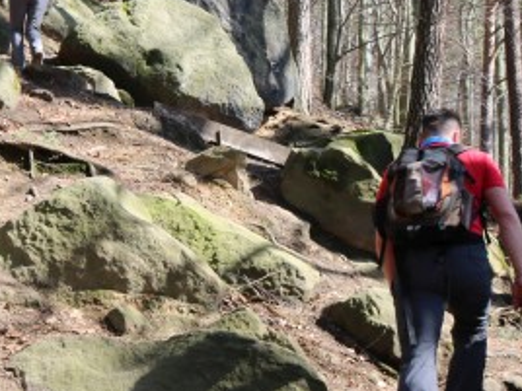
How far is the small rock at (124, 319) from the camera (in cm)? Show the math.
Edge pixels: (103, 320), (146, 320)
Real size ≈ 32.2 cm
Size in pixels = 146 - 103 = 43 px
Focal length ≈ 1070 px
Depth = focal length * real size / size in pixels = 1070 * 32.2 / 43 = 801.3 cm
